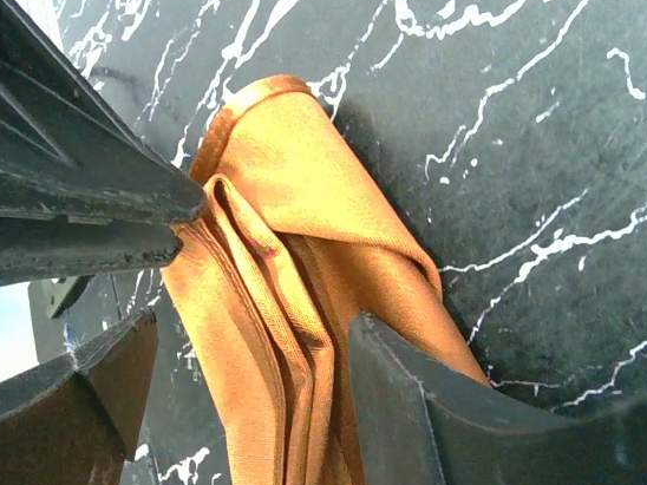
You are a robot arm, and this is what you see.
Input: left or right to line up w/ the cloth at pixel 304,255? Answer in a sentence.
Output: To line up with the cloth at pixel 304,255, the gripper must shift right.
